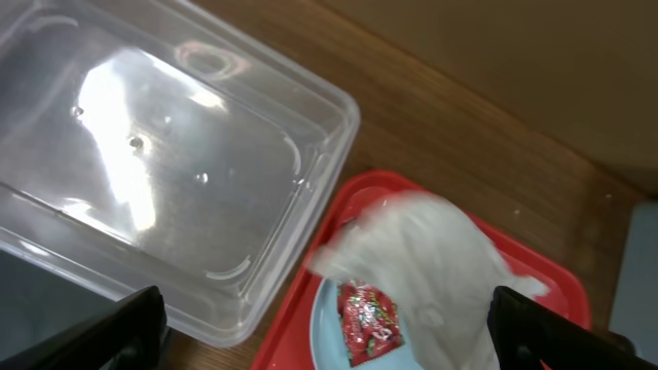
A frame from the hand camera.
the depth at point (301, 222)? Report lengths in inches.
9.0
the depth at point (157, 216)? Report lengths in inches.
11.4
the depth at point (236, 293)? Report lengths in inches.
11.4
